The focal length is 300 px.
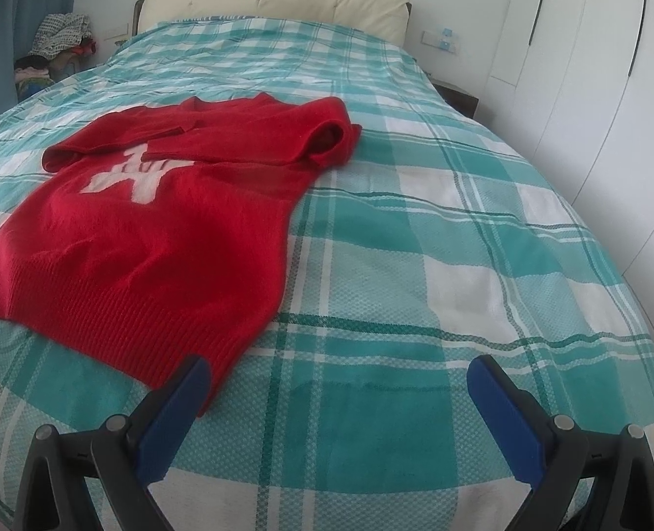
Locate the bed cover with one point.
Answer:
[432, 252]

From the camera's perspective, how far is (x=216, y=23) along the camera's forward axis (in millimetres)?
1120

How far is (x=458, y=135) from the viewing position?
1.440 feet

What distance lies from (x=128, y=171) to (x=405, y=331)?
320mm

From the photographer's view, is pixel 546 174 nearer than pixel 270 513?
No

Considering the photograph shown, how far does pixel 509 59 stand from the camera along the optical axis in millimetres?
1277

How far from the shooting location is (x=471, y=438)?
0.13 meters

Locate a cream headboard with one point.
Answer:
(275, 1)

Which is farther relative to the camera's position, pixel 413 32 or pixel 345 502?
pixel 413 32

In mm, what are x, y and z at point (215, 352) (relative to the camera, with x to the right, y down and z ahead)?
(-57, 44, 142)

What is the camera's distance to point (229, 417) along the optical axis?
13.1cm

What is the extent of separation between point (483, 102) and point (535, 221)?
1.89 metres

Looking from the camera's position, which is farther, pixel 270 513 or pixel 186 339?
pixel 186 339

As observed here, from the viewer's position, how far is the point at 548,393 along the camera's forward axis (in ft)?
0.49

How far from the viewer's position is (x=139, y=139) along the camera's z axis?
0.32 m

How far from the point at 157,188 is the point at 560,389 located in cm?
35.9

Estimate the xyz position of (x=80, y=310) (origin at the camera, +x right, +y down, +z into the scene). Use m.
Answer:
(-0.154, 0.027, 0.140)

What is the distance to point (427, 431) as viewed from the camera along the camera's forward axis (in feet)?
0.44

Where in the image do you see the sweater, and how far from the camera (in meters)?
[147, 237], 0.188 meters

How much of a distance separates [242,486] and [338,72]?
1107 mm
